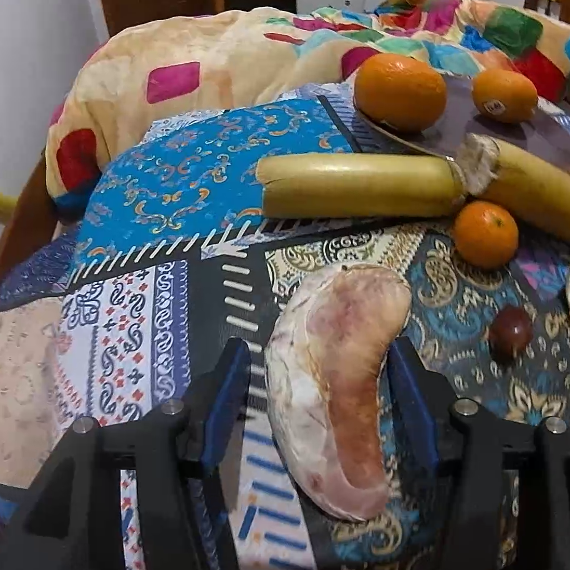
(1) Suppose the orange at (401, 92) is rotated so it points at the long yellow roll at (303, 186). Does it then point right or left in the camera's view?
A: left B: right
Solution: A
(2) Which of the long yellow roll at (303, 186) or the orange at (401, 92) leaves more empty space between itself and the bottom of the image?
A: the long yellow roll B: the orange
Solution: B
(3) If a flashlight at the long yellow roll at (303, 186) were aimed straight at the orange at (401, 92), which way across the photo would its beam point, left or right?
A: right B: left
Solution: A
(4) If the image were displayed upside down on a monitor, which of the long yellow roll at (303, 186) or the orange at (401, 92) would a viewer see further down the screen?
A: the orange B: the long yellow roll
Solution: A
